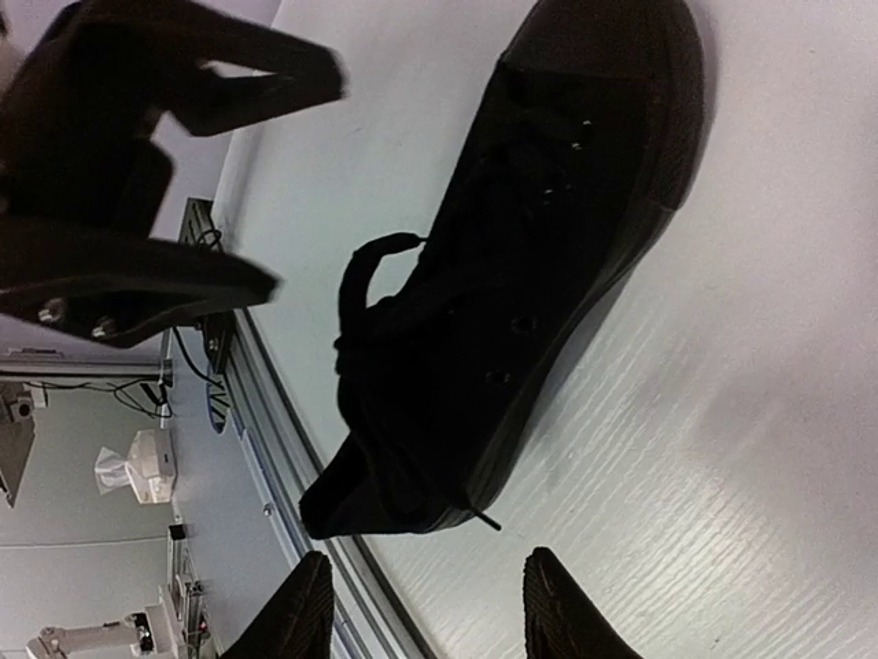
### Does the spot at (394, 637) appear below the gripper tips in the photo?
Yes.

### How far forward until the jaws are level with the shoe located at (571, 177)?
That'd be 0.071 m.

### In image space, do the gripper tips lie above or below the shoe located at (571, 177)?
In the shot, the gripper tips are below the shoe located at (571, 177).

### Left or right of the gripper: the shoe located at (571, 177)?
It's right for the shoe located at (571, 177).

